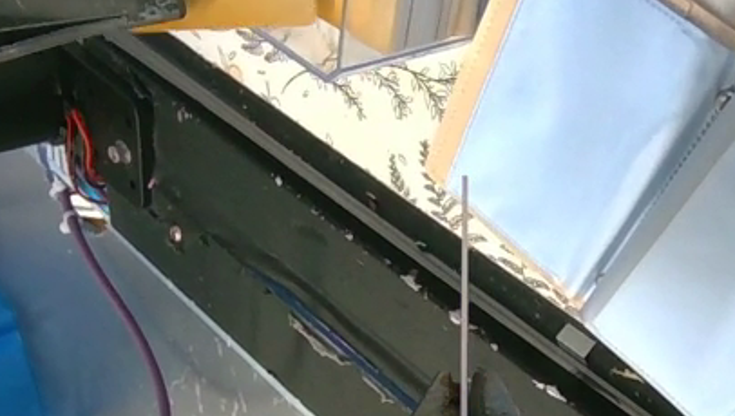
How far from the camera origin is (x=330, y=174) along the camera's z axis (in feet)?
1.139

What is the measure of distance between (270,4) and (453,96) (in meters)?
0.070

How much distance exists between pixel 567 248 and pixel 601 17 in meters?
0.074

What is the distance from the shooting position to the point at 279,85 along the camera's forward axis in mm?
352

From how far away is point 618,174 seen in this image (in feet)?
0.742

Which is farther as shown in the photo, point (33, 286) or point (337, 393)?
point (33, 286)

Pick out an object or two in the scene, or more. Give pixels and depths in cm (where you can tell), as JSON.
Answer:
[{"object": "credit card", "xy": [464, 264]}, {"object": "black rail", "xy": [295, 264], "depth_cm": 38.6}, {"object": "card holder", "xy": [639, 156], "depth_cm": 21.9}]

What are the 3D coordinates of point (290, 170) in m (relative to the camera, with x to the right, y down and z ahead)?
(-0.034, -0.016, 0.370)

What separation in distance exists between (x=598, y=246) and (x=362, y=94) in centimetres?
11.7

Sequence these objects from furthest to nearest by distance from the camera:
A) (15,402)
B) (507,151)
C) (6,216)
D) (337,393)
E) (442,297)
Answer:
(15,402)
(6,216)
(337,393)
(442,297)
(507,151)

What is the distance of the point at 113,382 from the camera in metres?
0.634

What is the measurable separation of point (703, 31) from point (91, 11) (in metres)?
0.162

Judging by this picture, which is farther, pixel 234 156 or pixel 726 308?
pixel 234 156

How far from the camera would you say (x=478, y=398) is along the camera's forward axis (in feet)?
0.404

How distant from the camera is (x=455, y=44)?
0.264 m

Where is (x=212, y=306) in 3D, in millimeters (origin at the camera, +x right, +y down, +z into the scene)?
(-86, 57, 457)

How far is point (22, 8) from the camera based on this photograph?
0.743 feet

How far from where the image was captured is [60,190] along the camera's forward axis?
0.574 meters
